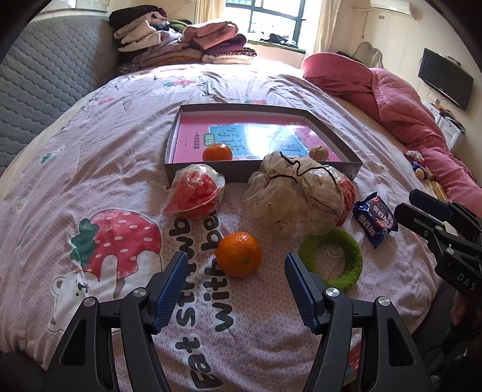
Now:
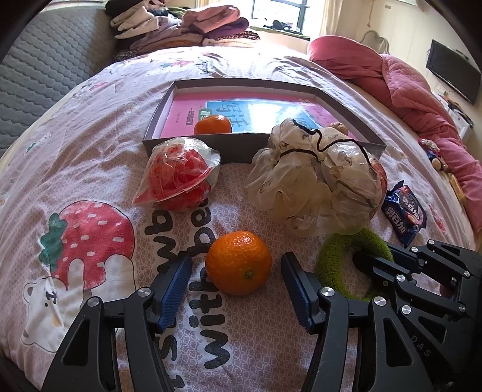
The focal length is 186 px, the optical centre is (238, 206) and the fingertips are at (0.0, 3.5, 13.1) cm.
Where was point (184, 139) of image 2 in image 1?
[199, 166]
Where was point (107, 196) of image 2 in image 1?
[133, 206]
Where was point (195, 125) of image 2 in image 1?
[203, 152]
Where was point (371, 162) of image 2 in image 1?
[338, 182]
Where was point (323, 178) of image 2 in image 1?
[300, 195]
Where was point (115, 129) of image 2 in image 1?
[131, 148]
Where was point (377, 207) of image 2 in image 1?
[342, 214]
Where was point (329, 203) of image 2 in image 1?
[304, 212]
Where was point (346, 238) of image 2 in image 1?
[319, 238]
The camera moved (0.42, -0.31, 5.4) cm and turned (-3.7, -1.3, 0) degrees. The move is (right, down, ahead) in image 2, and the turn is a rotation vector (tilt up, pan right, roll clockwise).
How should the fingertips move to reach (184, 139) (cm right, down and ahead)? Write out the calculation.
Same point in image 1: (199, 166)
Lens distortion: too large to triangulate
Depth: about 12.2 cm
Right of the camera: about -3.8 cm
Down from the camera: about -4.8 cm
From the fingertips = (right, down, depth) - fingertips = (-3.8, -4.8, 12.2) - (0.0, 3.5, 13.1) = (-3.8, -8.3, -0.9) cm
Between the fingers? no
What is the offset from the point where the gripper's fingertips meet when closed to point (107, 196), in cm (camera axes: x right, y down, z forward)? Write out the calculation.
Same point in image 1: (133, 206)
Lens distortion: too large to triangulate
Depth: about 14.4 cm
Right of the camera: about -12.4 cm
Down from the camera: about -1.0 cm
From the fingertips = (right, down, depth) - fingertips = (-12.4, -1.0, 14.4) - (0.0, 3.5, 13.1) = (-12.4, -4.5, 1.3) cm
Between the fingers? no
